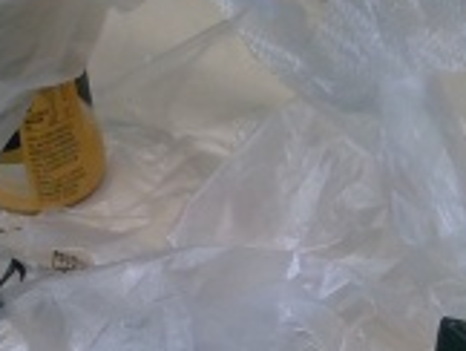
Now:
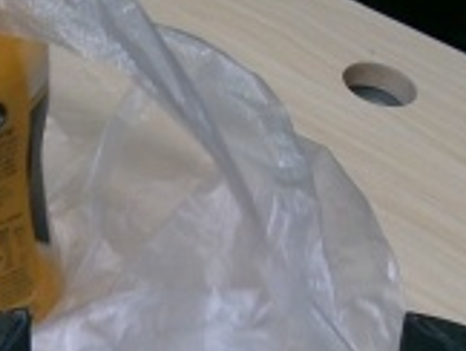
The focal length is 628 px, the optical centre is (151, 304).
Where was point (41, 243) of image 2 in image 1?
[81, 102]
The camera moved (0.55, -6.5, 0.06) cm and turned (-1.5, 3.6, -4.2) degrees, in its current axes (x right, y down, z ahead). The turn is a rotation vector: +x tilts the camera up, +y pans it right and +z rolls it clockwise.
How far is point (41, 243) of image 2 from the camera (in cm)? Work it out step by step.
Same point in image 1: (81, 102)
Lens distortion: small
Without the rotation = (81, 102) rotated by (1.5, -3.6, 4.2) degrees = (56, 76)
Shift in y = 76 - 243 = -167 px
Pixels from centre = 76 - 304 = -228 px
Depth = (focal length * move down - pixels from centre * move ahead) / shift = (628 * (-6.5) - (-228) * 0.06) / (-167) = (-4082 - (-13.68)) / (-167) = -4068.32 / (-167) = 24.4 cm
